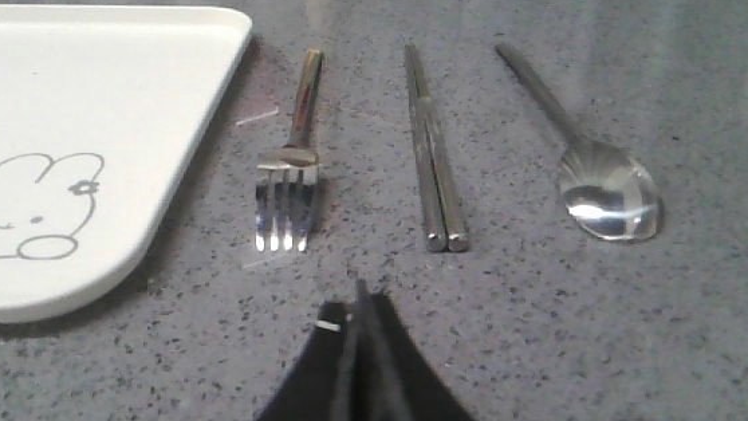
From the tips of the fingers, how far forward along the approach axis is the tray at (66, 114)? I need it in inches. Format: JSON
Answer: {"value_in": 8.3}
From the tips of the fingers, how far forward along the approach axis is the fork at (287, 184)? I need it in inches. Format: JSON
Answer: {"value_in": 4.8}
From the tips of the fingers, how far forward along the approach axis is the spoon? I need it in inches. Format: JSON
Answer: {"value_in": 5.4}
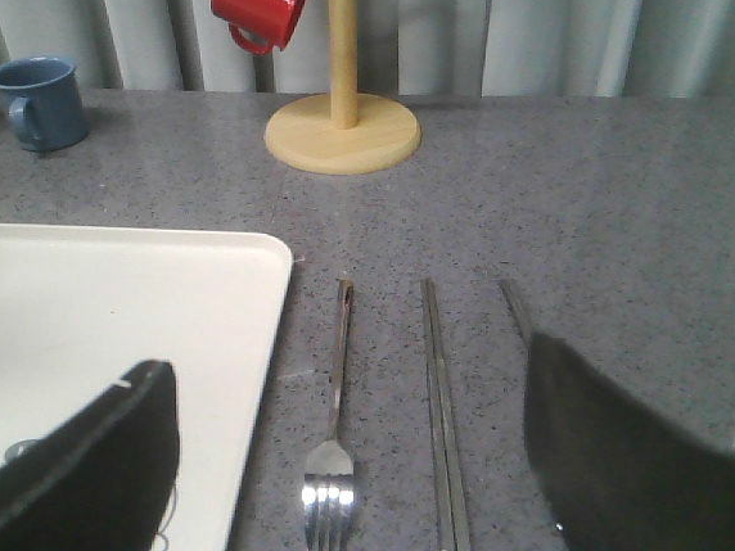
From the tips of the fingers, how far forward along the approach axis is the fork? I need it in inches. Format: JSON
Answer: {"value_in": 5.6}
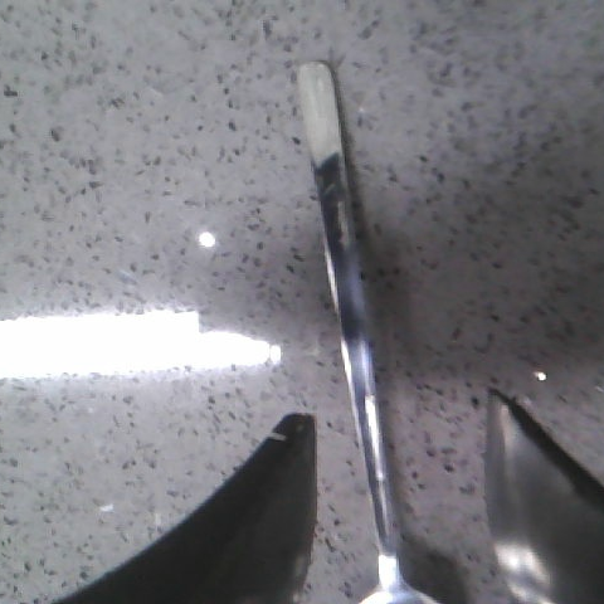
From the tips of the fingers, how far forward along the approach axis is the spoon at (316, 88)? I need it in inches. Format: JSON
Answer: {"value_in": 2.7}
